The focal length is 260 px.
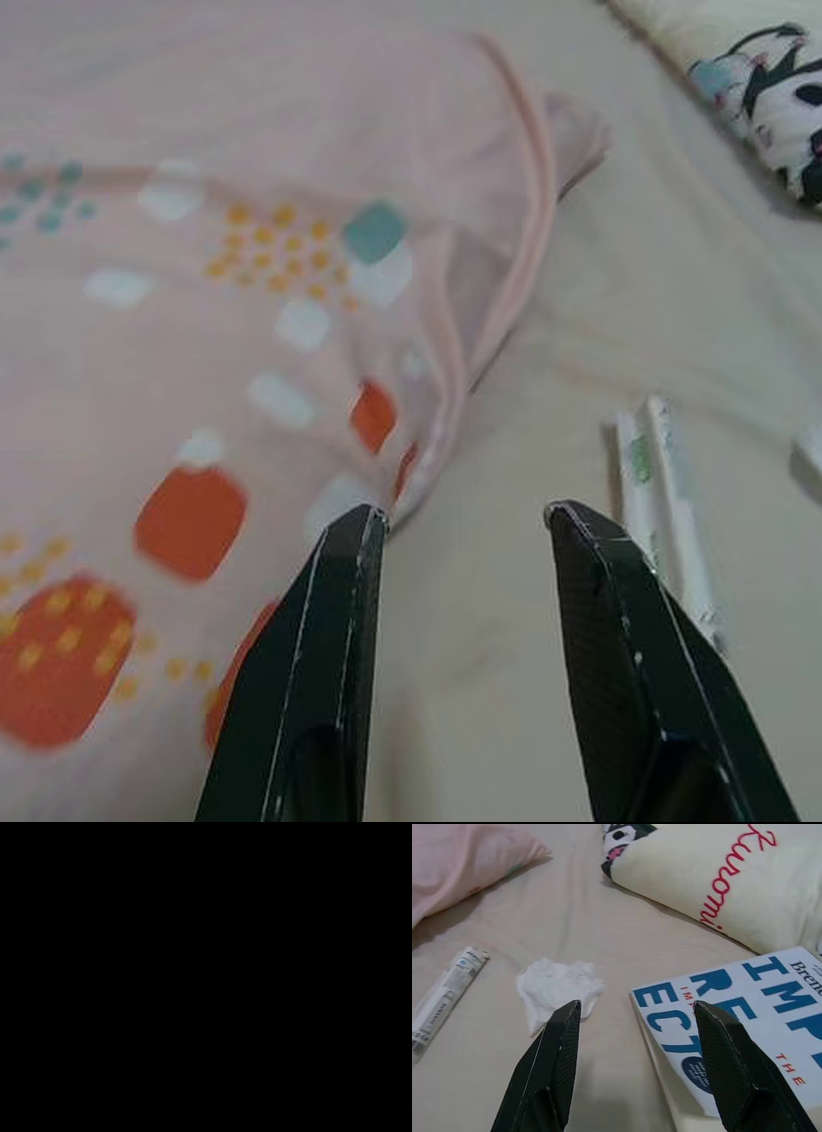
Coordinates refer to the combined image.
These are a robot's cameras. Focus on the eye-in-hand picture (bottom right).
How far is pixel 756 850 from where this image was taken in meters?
0.310

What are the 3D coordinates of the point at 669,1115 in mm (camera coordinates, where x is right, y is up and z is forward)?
(41, -114, 214)

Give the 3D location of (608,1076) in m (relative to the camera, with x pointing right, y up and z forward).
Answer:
(-0.010, -0.090, 0.234)

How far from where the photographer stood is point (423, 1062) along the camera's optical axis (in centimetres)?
24.3

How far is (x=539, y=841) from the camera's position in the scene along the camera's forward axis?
44.2 centimetres

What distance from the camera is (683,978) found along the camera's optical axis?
0.284m

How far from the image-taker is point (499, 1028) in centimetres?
26.4

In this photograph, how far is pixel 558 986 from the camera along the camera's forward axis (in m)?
0.286

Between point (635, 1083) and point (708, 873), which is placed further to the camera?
point (708, 873)

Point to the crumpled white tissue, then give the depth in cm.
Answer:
[558, 988], 28.5 cm

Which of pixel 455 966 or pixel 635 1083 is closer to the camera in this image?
pixel 635 1083

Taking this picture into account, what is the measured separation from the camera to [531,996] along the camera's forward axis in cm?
28.2

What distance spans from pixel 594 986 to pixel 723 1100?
0.215 meters

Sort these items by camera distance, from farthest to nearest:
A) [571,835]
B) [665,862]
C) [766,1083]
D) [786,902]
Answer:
[571,835] > [665,862] > [786,902] > [766,1083]

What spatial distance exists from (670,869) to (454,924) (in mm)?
308

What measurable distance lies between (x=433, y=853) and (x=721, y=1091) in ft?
1.350

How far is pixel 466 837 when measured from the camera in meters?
0.352

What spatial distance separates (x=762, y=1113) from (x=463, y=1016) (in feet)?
0.947
